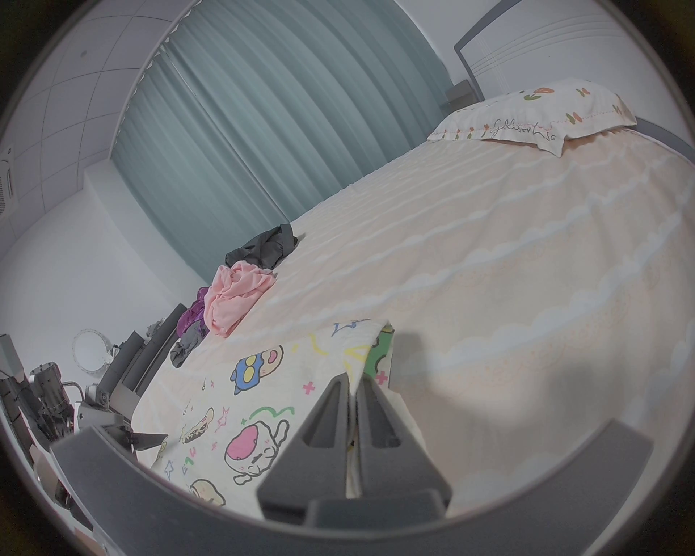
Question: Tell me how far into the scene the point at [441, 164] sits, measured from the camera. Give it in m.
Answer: 0.397 meters.

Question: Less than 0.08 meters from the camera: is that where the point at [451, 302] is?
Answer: Nope.

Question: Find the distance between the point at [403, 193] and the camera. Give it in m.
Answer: 0.381 meters.

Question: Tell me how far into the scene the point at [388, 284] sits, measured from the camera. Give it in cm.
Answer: 19.1 centimeters.

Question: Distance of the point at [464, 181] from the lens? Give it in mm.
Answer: 264 millimeters.

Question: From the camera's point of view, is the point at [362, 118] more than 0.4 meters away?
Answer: Yep.

